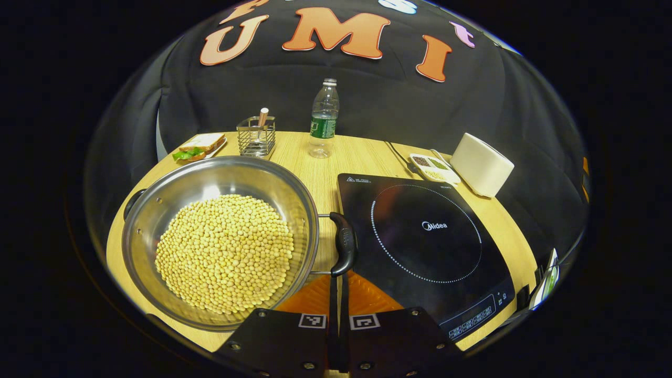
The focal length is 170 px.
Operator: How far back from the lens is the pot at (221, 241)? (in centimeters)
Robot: roughly 18.3 centimeters
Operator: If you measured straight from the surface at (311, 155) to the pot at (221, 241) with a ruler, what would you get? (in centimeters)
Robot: roughly 32.4 centimeters
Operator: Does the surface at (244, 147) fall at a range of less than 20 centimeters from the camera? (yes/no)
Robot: no
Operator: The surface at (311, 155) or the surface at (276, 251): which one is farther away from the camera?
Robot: the surface at (311, 155)
